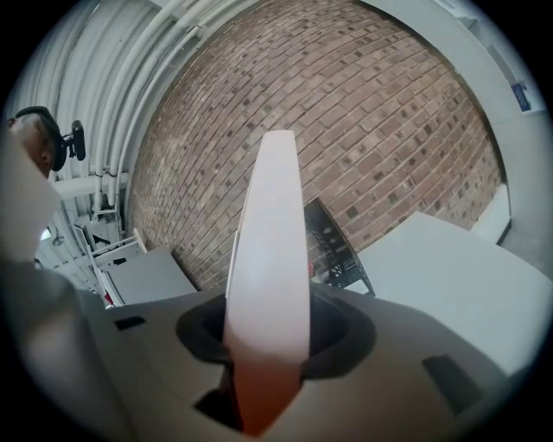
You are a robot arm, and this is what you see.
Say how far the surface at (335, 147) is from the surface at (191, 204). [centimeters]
85
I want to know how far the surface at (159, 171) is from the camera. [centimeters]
79
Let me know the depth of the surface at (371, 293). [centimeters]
28
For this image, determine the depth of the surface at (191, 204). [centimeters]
74
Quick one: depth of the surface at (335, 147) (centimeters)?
45
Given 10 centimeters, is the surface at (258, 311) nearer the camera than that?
yes
